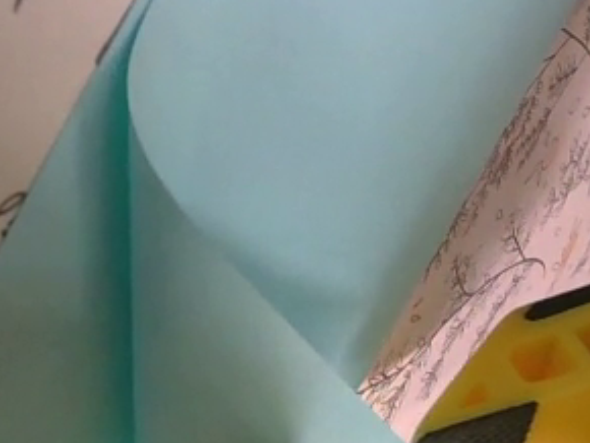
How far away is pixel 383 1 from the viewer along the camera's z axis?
9.6 centimetres

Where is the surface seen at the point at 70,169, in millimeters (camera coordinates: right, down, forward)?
(-18, -4, 65)

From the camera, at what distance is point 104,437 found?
8.6 centimetres

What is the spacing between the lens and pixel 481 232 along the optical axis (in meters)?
0.177

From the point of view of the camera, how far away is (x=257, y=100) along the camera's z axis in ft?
0.271

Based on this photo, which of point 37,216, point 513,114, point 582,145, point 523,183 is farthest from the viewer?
point 582,145

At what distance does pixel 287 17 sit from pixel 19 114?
3.3 centimetres

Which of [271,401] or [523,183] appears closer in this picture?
[271,401]

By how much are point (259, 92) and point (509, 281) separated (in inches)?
6.28

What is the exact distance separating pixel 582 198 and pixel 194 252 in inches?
8.54

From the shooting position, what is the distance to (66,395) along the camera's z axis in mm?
77

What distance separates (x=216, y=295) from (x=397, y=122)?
4.5cm

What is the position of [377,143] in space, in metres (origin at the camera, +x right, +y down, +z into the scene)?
(0.011, -0.011, 0.111)

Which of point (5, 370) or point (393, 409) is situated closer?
point (5, 370)

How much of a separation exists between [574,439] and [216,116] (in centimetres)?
9.4

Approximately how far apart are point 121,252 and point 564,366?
0.307 feet

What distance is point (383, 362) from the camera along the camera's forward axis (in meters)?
0.158

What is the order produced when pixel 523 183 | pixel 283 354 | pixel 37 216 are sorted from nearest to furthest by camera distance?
pixel 37 216
pixel 283 354
pixel 523 183

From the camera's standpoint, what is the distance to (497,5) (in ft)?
0.419

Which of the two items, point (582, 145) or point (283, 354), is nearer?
point (283, 354)

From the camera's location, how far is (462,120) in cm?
13.6

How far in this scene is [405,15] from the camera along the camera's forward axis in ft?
0.336

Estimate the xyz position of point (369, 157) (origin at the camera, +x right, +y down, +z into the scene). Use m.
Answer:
(0.010, -0.009, 0.110)
